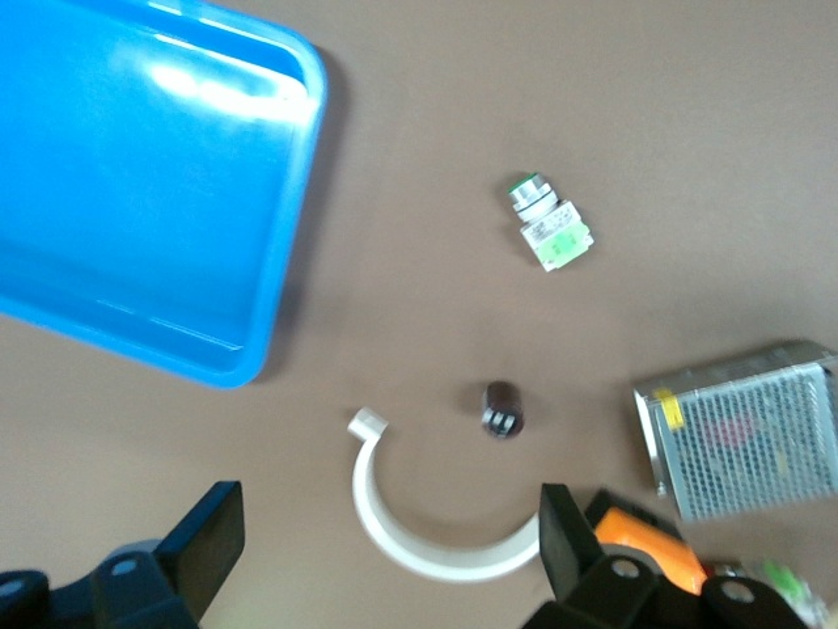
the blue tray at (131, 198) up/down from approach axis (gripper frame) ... 14 cm up
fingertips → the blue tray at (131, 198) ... 35 cm
